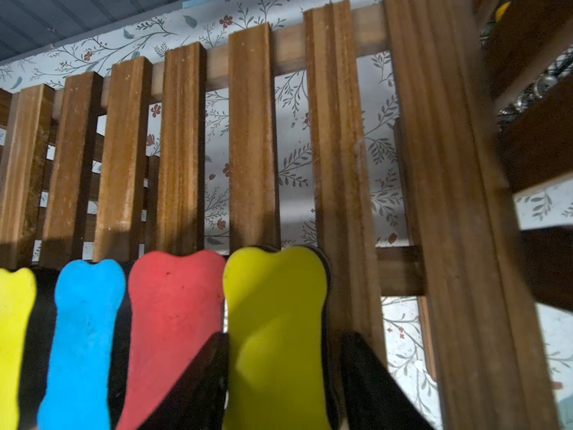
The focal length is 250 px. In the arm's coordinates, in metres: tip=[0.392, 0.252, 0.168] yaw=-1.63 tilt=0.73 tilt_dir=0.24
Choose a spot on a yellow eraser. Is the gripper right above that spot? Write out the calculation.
Yellow eraser: at (275, 289)
Going straight down, the gripper lands at: (290, 345)
Error right in the image ≈ -0.003 m
Error up in the image ≈ 0.020 m
Image right, in the arm's axes = (cos(yaw), sin(yaw)) = (cos(-1.63), sin(-1.63)) = (-0.059, -0.998)
Image up, in the arm's axes = (-sin(yaw), cos(yaw)) = (0.998, -0.059)
Move = error right × image right + error up × image up = -0.003 × (-0.059, -0.998) + 0.020 × (0.998, -0.059) = (0.020, 0.002) m
New position = tip + move = (0.392, 0.252) + (0.020, 0.002) = (0.412, 0.254) m
Length of the move = √(0.020² + 0.002²) = 0.02010 m
Lined up (within 0.02 m)? 0.02010 ≥ 0.02, so no
